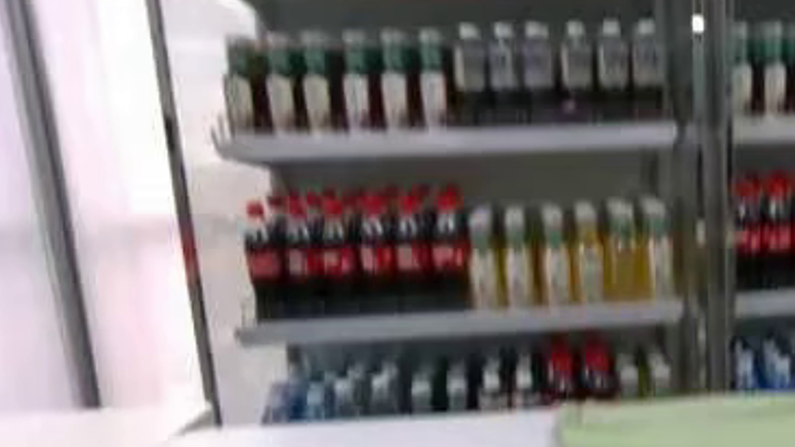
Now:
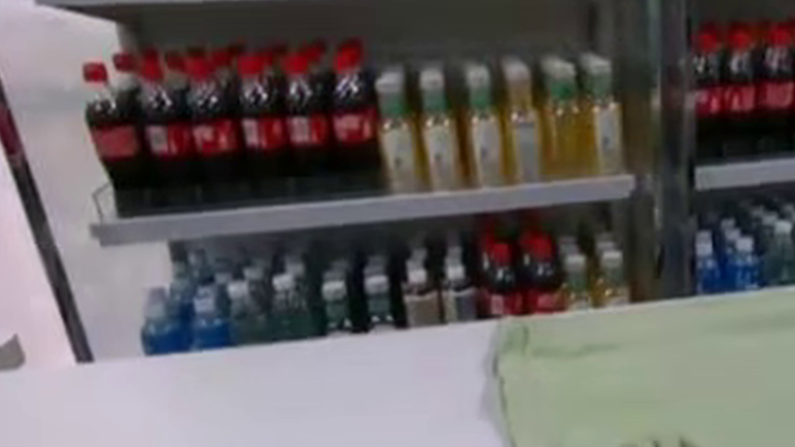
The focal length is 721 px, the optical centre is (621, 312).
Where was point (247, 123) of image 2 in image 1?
[364, 251]
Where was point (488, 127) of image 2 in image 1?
[559, 258]
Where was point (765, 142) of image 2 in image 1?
out of view
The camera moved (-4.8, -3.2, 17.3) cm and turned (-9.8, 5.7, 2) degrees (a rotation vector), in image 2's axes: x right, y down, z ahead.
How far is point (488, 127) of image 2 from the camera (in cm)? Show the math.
Match in image 1: (559, 258)
Lens distortion: small
Without the rotation = (559, 258) rotated by (9.8, -5.7, -2) degrees = (479, 133)
Parallax in x = 479 − 488 = -9 px, too small to triangulate
Estimated depth ≈ 124.3 cm
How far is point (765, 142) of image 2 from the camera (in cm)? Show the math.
Match in image 1: out of view, so can't triangulate
Estimated depth ≈ 137.5 cm
